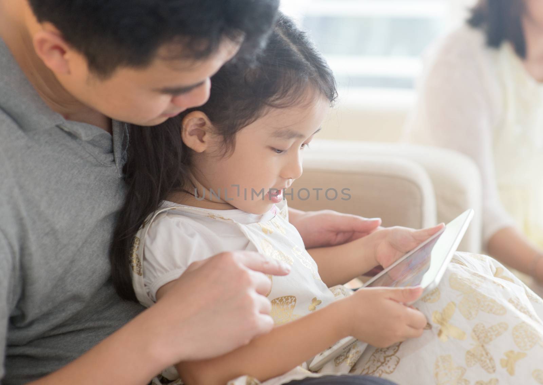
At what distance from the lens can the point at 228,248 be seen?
31.9 inches

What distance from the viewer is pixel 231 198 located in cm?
86

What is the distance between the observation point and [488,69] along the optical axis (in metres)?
1.58

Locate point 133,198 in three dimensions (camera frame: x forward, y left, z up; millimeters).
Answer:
(778, 200, -8)

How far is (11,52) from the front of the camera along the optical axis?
64 cm

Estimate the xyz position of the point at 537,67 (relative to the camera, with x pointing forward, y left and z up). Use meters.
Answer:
(1.62, -0.80, 0.38)

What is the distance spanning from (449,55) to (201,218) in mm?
1103

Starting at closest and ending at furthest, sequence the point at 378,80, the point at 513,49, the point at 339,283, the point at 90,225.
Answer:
the point at 90,225 < the point at 339,283 < the point at 513,49 < the point at 378,80

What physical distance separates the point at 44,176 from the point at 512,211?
1.43 meters

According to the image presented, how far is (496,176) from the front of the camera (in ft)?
5.43

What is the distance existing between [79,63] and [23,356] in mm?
403

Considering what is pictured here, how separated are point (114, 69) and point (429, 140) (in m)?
1.24

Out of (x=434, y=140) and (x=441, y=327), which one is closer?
(x=441, y=327)

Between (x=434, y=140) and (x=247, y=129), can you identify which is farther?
(x=434, y=140)

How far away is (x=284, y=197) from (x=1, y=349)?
63 cm

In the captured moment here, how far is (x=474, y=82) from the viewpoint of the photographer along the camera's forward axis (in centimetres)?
157

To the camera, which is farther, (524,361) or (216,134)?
(216,134)

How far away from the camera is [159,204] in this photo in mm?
821

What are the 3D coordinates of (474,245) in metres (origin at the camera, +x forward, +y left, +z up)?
(1.28, -0.48, -0.13)

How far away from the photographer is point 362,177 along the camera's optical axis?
116 cm

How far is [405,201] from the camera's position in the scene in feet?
3.74

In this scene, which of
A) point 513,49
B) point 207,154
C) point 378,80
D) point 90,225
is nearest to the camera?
point 90,225

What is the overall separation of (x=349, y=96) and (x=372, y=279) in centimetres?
116
